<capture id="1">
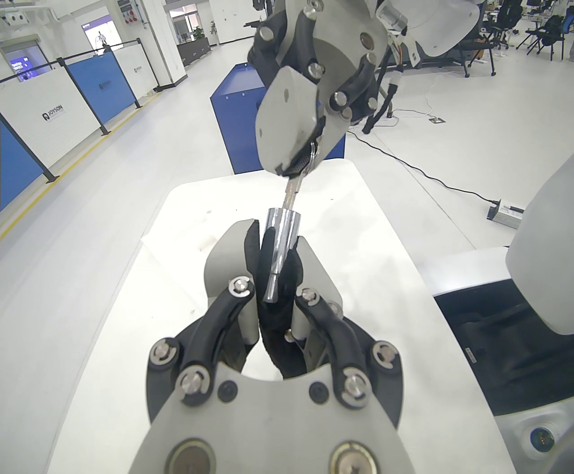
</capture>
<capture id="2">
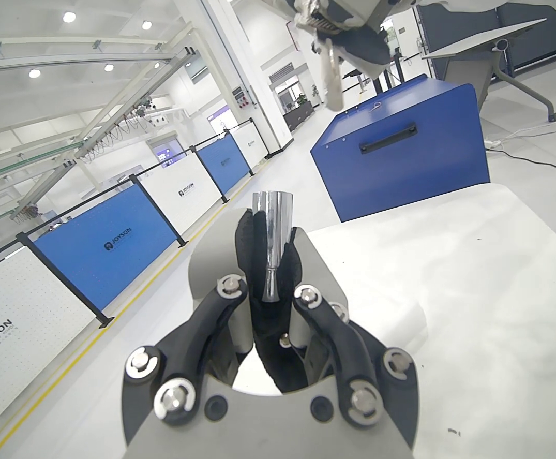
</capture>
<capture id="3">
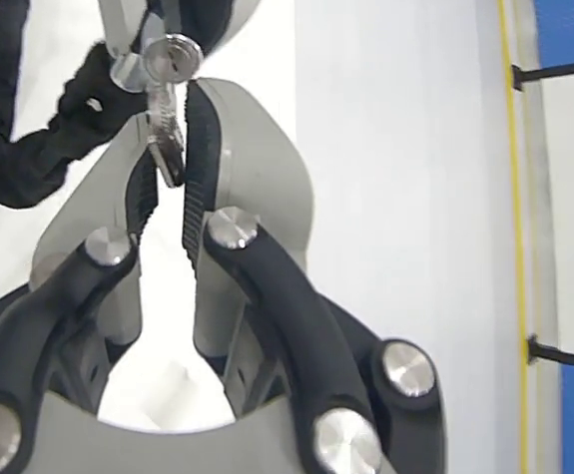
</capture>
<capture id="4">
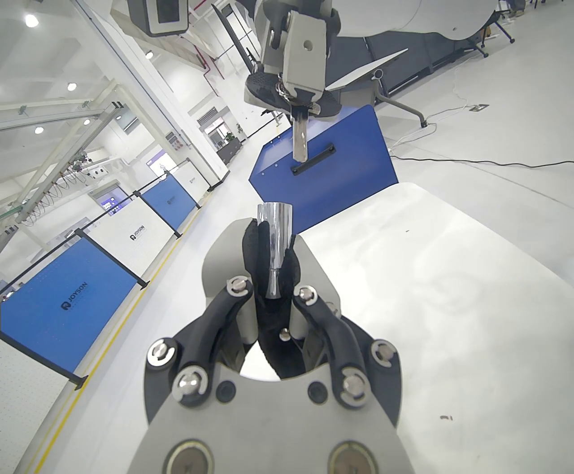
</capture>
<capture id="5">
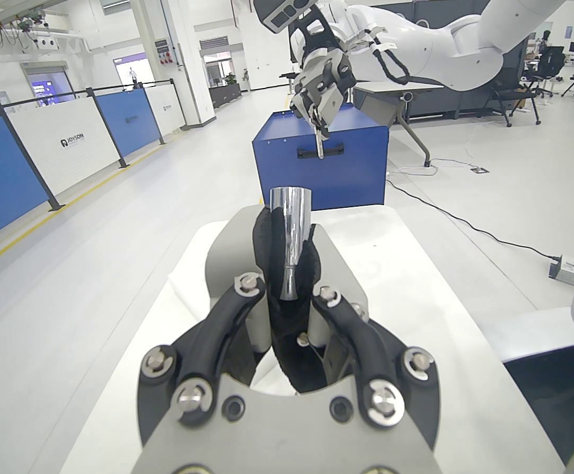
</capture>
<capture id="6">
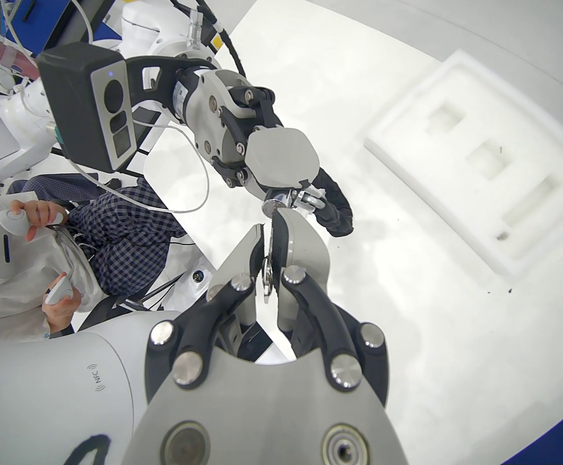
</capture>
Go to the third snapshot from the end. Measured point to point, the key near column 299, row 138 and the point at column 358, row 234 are 1.5 ft apart.
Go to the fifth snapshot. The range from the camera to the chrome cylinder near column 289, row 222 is 0.4 ft.
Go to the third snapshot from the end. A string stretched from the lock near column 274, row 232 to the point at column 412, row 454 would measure 0.9 ft.
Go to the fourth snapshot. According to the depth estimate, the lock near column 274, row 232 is 0.4 ft from the camera.
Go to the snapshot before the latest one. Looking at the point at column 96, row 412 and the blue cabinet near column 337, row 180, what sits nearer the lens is the point at column 96, row 412.
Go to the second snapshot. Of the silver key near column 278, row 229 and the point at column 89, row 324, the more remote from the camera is the point at column 89, row 324.
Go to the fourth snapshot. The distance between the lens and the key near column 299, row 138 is 0.4 ft.
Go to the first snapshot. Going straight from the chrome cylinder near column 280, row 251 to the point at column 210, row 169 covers 7.1 ft.
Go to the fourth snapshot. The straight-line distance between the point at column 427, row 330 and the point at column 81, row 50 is 21.3 ft.
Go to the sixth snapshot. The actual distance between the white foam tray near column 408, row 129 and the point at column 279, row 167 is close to 1.0 ft.
